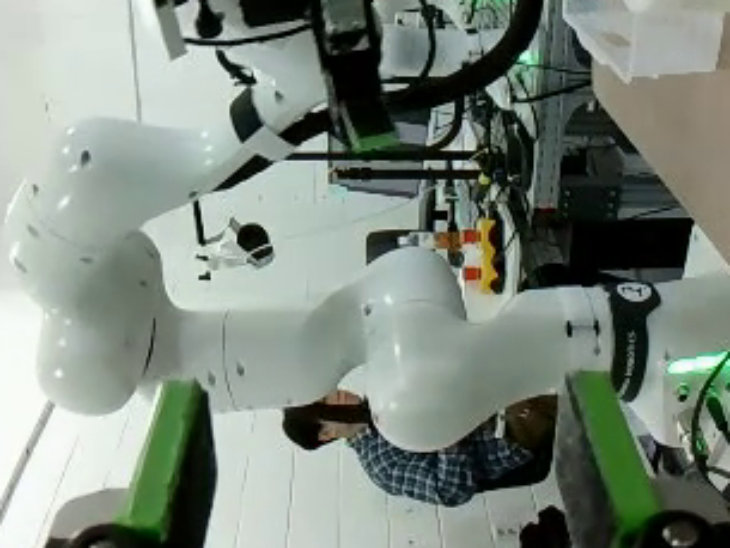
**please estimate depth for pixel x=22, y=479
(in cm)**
314.1 centimetres.

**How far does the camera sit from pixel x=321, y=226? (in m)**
4.620 metres.

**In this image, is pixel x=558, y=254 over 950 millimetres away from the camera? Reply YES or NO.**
YES.

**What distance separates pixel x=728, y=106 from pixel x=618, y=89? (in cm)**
26.6 centimetres.

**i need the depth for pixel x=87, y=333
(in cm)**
78.7 centimetres.

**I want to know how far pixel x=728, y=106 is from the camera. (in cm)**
59.3 centimetres.

